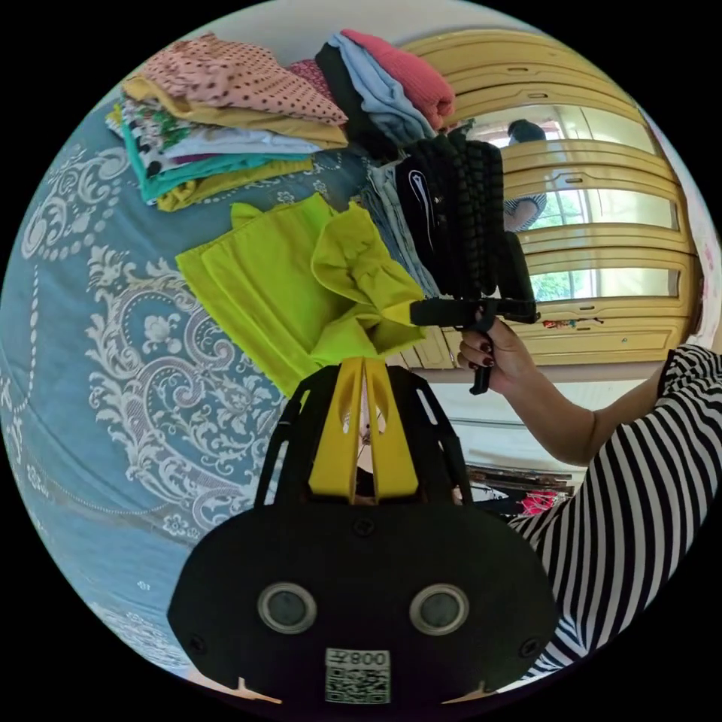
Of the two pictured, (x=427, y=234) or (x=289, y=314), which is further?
(x=427, y=234)

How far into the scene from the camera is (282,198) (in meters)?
0.334

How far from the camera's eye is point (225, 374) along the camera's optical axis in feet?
0.908

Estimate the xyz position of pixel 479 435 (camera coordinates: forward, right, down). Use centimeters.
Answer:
(203.9, 125.7, 73.5)

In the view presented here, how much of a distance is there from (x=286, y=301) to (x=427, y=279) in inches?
16.57

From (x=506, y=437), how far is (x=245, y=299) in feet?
7.942

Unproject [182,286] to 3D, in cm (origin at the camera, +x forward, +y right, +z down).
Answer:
(22.2, -26.3, -11.9)

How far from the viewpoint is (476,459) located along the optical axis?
8.128 feet

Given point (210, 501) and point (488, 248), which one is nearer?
point (210, 501)

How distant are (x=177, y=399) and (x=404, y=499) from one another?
12.42 inches

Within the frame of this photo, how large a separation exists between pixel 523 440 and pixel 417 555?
246.9 cm

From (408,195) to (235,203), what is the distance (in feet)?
1.284

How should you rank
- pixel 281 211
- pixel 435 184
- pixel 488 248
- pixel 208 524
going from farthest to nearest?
pixel 488 248
pixel 435 184
pixel 281 211
pixel 208 524

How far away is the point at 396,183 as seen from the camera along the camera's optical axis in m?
0.396

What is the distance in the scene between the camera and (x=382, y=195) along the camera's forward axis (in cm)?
41.9

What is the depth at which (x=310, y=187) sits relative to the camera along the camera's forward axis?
15.10 inches

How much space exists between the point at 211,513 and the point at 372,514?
0.354 metres

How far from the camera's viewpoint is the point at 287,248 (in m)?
0.311

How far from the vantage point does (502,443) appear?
77.07 inches

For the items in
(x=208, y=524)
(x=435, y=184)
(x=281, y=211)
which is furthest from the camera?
(x=435, y=184)

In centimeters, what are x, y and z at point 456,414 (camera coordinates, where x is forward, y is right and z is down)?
(195.2, 91.9, 45.9)

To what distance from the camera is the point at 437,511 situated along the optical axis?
1.95 inches

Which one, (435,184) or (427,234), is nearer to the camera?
(435,184)
